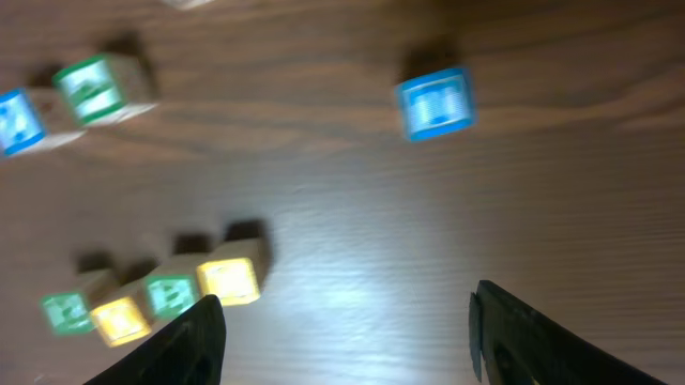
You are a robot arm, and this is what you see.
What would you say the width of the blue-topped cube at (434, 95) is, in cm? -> 3.5 cm.
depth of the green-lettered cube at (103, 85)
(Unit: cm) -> 18.5 cm.
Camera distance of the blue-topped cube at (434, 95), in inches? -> 6.7 in.
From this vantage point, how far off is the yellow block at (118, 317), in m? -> 0.227 m.
